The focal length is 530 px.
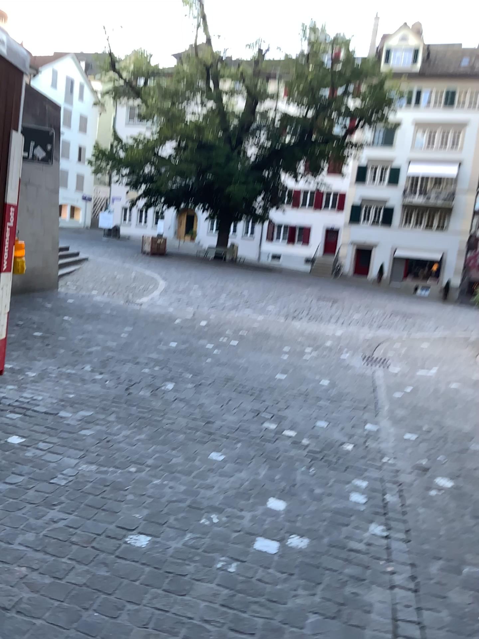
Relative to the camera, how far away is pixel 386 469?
3553 millimetres

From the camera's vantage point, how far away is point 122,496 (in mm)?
2652

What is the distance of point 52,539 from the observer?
7.30 feet

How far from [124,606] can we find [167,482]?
1.03 meters

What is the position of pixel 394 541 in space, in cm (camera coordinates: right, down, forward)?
(77, 114, 264)

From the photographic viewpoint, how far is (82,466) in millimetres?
2916

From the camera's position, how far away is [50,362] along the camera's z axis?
4.80 metres

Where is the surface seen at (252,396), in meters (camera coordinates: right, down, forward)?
(0.12, 0.74, 4.67)

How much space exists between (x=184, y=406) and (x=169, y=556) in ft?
6.41

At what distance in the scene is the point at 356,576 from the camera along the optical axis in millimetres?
2293

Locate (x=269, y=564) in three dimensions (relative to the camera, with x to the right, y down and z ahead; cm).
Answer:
(13, 108, 228)

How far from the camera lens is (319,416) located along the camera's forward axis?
4.46m

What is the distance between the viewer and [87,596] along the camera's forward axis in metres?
1.90

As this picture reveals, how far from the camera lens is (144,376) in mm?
4684

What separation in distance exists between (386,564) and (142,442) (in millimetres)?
1639

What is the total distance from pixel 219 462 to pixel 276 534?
794 millimetres

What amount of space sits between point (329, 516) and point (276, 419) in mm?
1461
